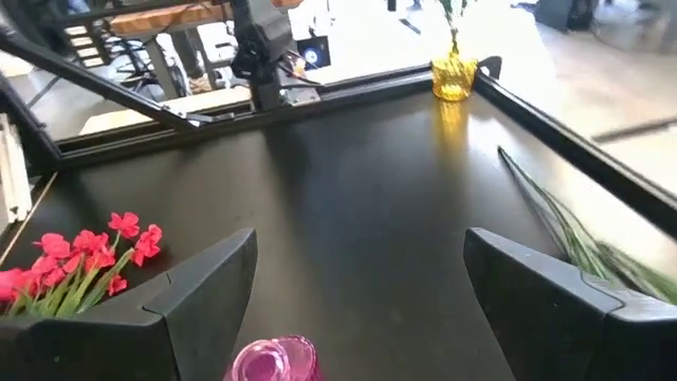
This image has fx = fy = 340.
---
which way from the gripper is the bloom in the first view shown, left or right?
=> left
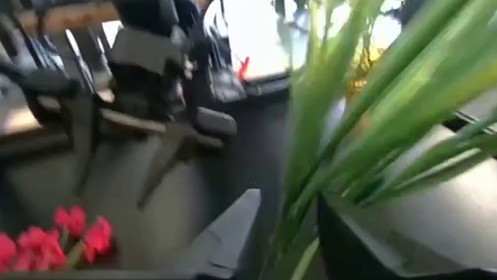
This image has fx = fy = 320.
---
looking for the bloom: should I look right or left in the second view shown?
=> left
